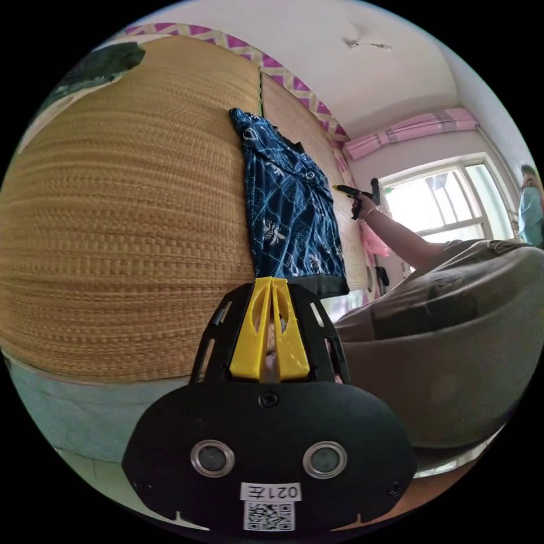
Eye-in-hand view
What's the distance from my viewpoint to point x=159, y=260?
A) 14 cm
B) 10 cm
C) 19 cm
C
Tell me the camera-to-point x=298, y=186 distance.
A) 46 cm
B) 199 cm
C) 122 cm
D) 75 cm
A
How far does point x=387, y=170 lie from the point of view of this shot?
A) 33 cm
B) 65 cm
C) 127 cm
C
